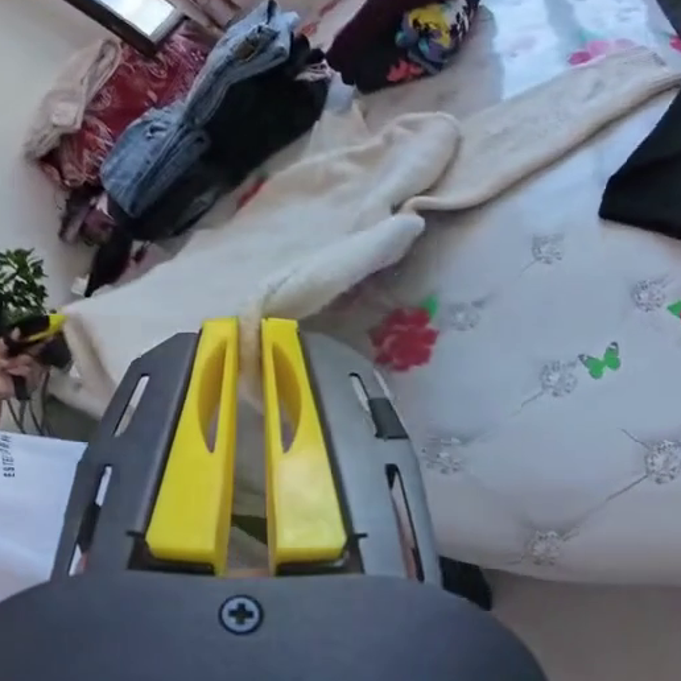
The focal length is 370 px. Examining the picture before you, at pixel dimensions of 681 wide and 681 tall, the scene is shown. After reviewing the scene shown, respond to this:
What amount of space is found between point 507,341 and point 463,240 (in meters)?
0.134

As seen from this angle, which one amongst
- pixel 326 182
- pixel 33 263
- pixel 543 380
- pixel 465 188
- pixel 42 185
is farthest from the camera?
pixel 42 185

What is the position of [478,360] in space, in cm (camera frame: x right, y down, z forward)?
(13.3, 1.9, 35.5)

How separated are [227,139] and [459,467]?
2.731ft

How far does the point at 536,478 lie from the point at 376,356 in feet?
0.680

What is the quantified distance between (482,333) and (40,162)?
197.1cm

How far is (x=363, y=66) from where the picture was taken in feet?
2.104

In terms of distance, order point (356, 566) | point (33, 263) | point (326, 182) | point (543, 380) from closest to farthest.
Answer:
point (356, 566)
point (543, 380)
point (326, 182)
point (33, 263)

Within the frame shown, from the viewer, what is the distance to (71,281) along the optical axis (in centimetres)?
139.2

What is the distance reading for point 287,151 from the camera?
2.635 feet

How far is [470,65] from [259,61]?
0.409 meters

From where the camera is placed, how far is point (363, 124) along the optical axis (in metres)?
0.658

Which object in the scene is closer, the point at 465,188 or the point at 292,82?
the point at 465,188

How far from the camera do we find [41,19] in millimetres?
1135

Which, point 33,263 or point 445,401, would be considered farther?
point 33,263

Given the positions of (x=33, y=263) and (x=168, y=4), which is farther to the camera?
(x=168, y=4)

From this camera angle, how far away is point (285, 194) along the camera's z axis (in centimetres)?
64.3

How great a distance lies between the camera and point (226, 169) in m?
0.855

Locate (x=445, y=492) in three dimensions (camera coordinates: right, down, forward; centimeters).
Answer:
(9.7, 13.0, 31.5)

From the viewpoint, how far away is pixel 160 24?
52.68 inches

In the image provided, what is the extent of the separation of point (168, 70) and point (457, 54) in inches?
59.01

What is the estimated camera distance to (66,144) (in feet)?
3.817

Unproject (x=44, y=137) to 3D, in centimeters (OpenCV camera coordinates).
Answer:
(-122.1, -91.0, 110.0)
